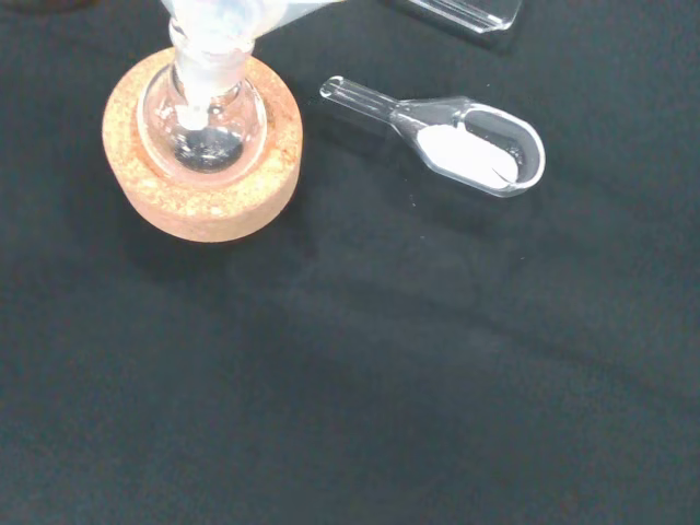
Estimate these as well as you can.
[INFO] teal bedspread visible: 0.
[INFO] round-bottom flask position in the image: (203, 118)
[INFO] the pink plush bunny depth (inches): Pink plush bunny not visible.
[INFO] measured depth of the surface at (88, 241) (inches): 11.0
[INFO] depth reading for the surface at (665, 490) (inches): 11.1
